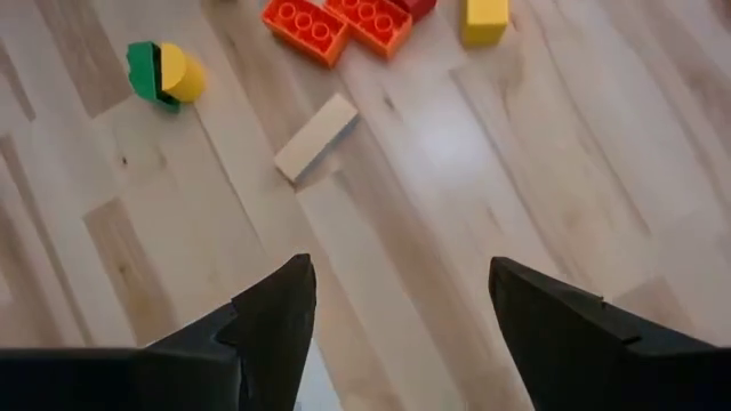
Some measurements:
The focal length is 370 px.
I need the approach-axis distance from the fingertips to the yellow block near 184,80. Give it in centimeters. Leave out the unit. 21.4
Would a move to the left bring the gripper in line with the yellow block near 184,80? yes
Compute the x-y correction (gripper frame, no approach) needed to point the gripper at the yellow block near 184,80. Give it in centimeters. left by 16.0 and up by 4.8
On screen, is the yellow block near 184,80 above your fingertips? yes
